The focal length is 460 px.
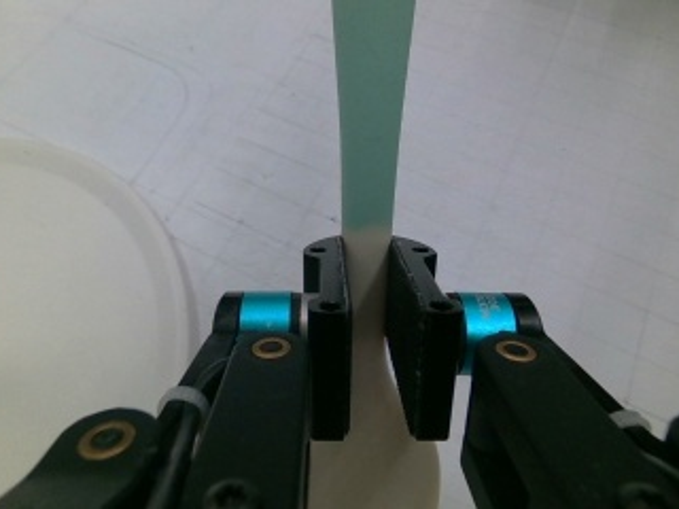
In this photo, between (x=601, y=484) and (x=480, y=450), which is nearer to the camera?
(x=601, y=484)

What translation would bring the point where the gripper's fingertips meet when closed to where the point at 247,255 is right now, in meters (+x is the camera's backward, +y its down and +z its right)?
(-0.080, -0.007, -0.044)

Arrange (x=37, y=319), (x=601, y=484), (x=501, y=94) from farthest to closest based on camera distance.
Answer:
(x=501, y=94), (x=37, y=319), (x=601, y=484)

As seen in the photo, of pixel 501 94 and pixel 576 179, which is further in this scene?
pixel 501 94

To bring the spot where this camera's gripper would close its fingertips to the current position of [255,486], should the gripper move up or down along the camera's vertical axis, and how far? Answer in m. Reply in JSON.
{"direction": "down", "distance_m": 0.016}

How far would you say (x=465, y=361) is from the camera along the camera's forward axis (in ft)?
0.269

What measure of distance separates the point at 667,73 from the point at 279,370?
0.892 feet

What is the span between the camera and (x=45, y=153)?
20.0 cm

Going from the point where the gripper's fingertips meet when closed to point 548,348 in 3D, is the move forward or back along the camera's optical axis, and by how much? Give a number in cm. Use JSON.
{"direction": "back", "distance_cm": 4.1}

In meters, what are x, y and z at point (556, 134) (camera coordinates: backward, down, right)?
(-0.223, -0.057, 0.103)

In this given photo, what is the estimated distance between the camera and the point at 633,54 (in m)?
0.246

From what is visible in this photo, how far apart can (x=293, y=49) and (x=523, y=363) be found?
22.1cm

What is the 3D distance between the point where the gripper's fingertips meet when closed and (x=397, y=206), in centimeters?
9.8

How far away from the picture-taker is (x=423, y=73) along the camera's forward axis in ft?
0.780

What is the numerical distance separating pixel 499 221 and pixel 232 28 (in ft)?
0.573

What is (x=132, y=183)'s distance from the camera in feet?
0.679

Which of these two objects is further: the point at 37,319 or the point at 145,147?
the point at 145,147

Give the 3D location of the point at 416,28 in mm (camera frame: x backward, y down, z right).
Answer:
(-251, -123, 42)

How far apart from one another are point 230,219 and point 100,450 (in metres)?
0.154

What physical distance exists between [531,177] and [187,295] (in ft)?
0.523

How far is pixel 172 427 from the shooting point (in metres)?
0.060

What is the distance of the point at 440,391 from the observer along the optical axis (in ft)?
0.267

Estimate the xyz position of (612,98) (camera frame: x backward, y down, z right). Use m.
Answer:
(-0.233, -0.078, 0.135)

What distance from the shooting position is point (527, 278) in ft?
0.630

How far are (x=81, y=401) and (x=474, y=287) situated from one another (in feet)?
0.506

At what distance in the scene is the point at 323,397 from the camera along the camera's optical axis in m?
0.080

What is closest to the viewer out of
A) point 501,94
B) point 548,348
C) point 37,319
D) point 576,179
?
point 548,348
